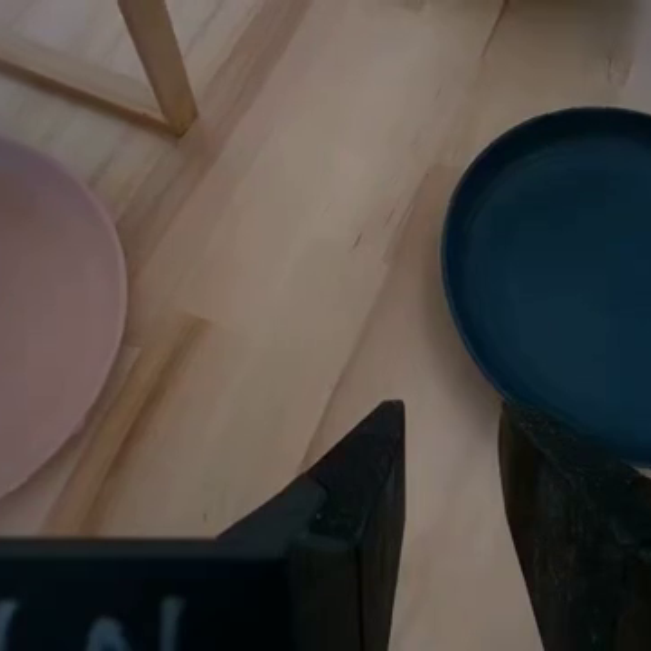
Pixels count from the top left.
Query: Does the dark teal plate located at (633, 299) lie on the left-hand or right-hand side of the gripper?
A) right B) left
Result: A
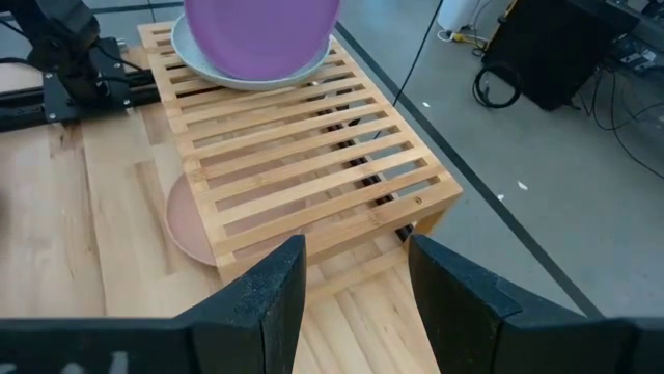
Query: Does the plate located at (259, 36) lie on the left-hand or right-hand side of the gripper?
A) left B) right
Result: A
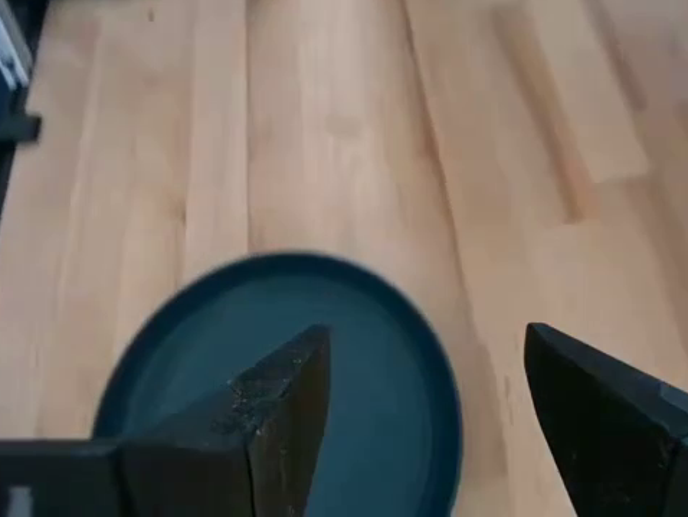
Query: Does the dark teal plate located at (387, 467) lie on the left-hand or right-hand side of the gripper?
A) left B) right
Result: A
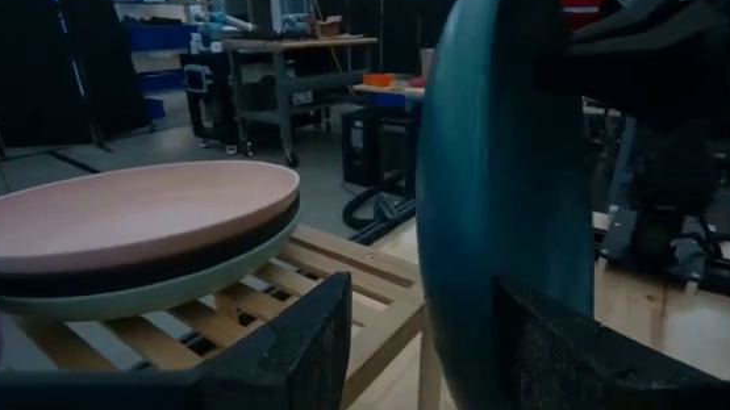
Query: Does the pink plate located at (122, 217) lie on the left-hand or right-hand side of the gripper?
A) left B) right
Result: A
